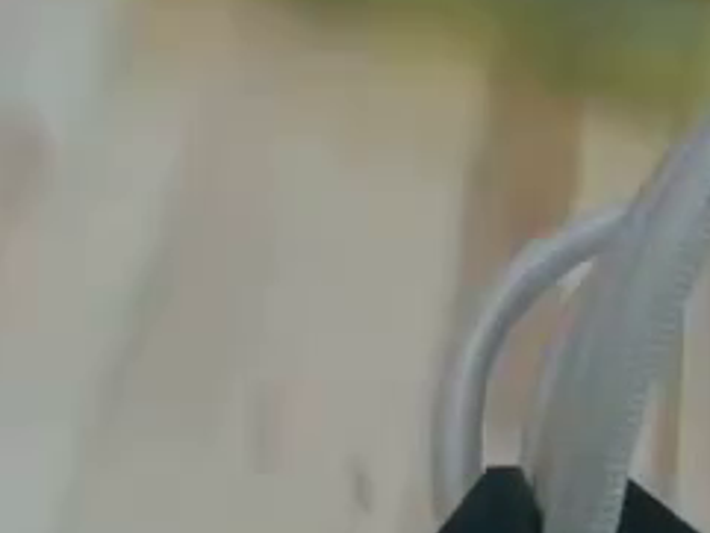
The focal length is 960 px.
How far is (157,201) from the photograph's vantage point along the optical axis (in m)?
0.32

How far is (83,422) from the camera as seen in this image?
0.27 metres

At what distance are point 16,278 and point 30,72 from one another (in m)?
0.08

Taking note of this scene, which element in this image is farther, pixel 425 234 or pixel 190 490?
pixel 425 234

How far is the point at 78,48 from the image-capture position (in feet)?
1.12

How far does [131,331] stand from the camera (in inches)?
11.39

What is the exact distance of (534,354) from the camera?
305 millimetres

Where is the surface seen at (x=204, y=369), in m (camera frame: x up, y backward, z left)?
(-0.031, -0.286, 0.043)

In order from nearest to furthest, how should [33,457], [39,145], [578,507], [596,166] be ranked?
[578,507] → [33,457] → [39,145] → [596,166]

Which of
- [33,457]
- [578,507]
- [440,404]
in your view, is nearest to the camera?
[578,507]

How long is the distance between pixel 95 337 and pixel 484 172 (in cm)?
14.5

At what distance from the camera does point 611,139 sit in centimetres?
36.3

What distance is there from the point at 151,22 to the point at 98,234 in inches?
3.57

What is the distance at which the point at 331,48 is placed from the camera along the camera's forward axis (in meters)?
0.36

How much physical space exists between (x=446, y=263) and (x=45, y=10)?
16.3 cm

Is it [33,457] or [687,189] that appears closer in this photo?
[687,189]

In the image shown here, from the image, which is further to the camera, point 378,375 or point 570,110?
point 570,110

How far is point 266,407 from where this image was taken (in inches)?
11.14

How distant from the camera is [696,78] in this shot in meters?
0.35

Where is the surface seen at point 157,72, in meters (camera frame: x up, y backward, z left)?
(0.065, -0.343, 0.066)

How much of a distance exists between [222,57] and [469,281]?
0.391 feet

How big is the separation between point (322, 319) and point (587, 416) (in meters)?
0.22

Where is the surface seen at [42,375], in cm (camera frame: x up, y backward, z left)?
(-3.1, -27.8, 8.7)
